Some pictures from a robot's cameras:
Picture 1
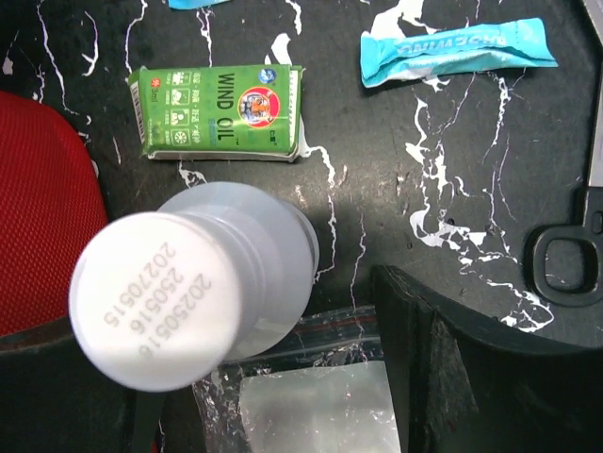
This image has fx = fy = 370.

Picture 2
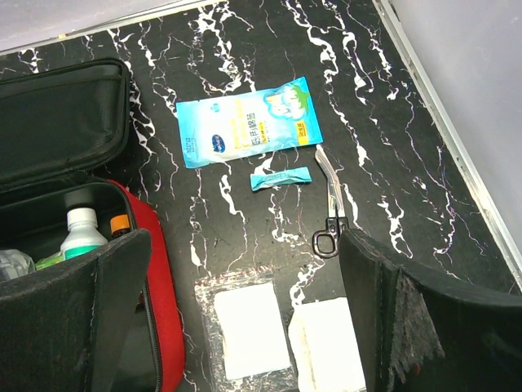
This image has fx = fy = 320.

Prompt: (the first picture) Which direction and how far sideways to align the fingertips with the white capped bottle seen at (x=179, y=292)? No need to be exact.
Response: Probably 12 mm left.

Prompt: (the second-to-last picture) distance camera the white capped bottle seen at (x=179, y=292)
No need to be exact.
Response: Depth: 57 mm.

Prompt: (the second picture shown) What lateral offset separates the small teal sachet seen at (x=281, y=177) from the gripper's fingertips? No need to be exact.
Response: Estimate: 36 mm right.

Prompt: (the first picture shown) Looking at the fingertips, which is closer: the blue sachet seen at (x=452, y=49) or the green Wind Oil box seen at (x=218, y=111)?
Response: That would be the green Wind Oil box.

